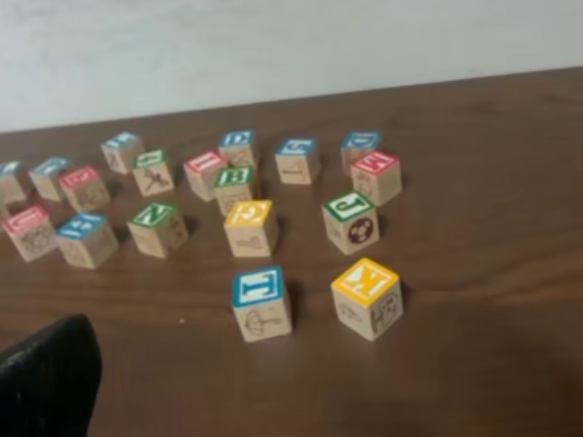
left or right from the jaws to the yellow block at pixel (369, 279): Right.
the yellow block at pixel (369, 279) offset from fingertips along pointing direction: 0.18 meters.
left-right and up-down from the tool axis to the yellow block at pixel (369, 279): Right by 0.01 meters, down by 0.11 meters.
